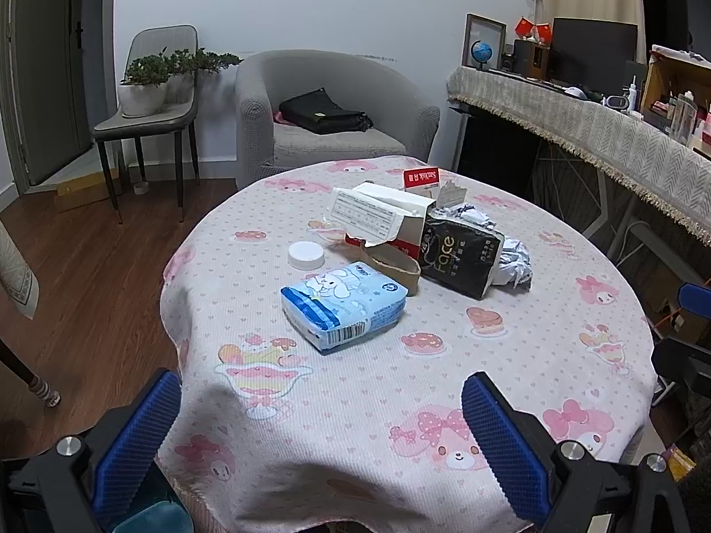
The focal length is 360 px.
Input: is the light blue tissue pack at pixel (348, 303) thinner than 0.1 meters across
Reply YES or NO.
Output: YES
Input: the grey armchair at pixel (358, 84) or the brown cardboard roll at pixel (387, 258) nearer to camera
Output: brown cardboard roll
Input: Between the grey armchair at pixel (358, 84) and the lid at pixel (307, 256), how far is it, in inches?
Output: 53.5
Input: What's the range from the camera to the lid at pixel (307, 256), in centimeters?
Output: 29.0
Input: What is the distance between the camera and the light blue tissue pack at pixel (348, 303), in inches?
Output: 8.9
